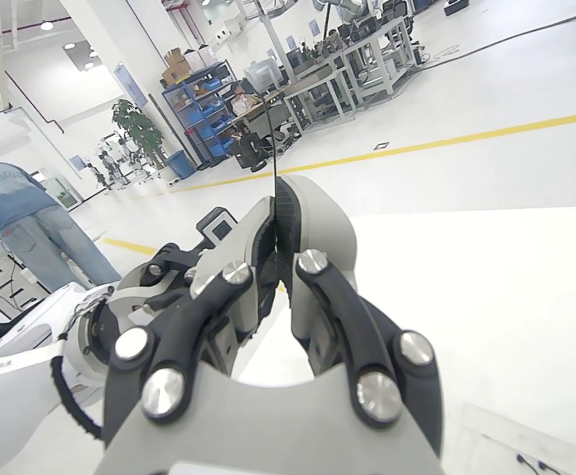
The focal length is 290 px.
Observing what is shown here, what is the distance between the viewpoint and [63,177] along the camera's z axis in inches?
215.88

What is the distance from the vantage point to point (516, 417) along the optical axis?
0.29 meters

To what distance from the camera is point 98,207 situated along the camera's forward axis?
541.2cm

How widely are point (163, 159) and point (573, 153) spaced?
5.33 m

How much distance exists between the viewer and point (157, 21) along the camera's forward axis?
3.82m

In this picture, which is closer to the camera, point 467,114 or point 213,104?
point 467,114

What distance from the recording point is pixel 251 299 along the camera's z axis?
0.09 metres

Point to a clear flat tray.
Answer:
[540, 451]

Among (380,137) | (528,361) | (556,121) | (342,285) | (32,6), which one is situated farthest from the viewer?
(32,6)

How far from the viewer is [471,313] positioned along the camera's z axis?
1.217ft

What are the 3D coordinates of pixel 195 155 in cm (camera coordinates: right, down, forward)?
(-166.3, -149.6, 482.4)

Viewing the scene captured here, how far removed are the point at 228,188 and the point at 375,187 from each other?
2.20 metres

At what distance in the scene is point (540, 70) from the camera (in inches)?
83.36

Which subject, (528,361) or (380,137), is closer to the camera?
(528,361)

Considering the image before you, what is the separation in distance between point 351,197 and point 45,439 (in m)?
2.25

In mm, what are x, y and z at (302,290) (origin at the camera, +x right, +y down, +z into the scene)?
(4, 15, 89)

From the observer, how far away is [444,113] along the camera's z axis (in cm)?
238.6
